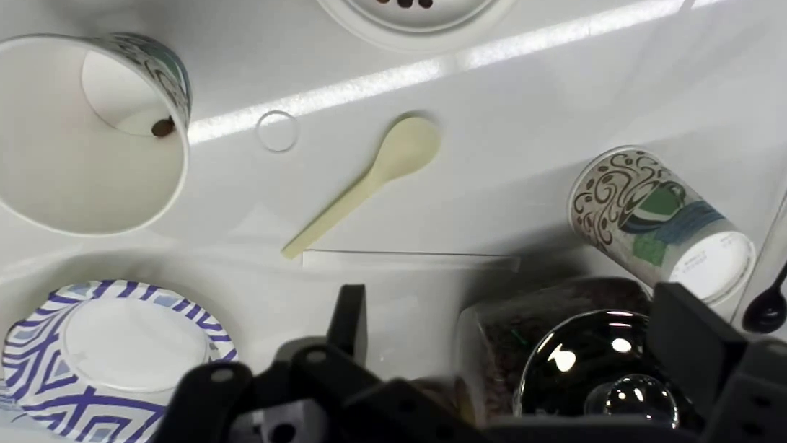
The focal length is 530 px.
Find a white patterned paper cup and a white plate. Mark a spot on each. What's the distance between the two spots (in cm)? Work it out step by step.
White patterned paper cup: pixel (639, 213), depth ≈ 35.9 cm
White plate: pixel (100, 352), depth ≈ 40.5 cm
Offset across the image ≈ 40.6 cm
Depth offset = 40.5 - 35.9 = 4.6 cm
Distance = √(offset across the image² + depth offset²) = √(40.6² + 4.6²) = 40.9 cm
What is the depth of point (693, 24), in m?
0.368
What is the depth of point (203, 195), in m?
0.364
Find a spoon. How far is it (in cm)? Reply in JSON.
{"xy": [408, 150], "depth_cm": 37.1}
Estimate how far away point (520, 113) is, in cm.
37.7
